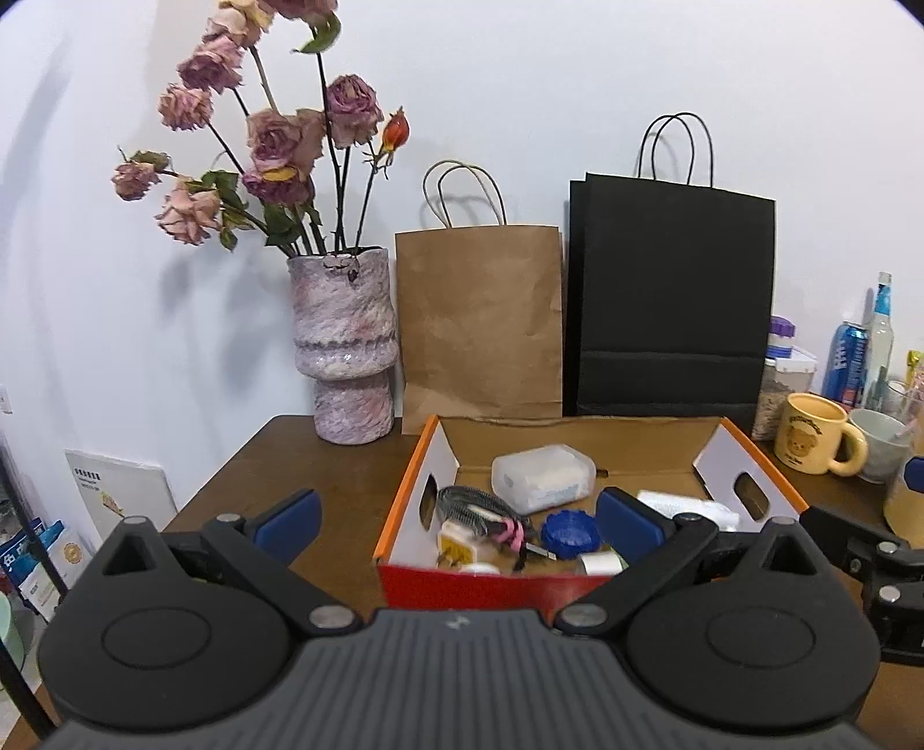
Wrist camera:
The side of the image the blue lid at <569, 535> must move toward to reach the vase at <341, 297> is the left.
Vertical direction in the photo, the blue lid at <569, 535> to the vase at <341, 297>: up.
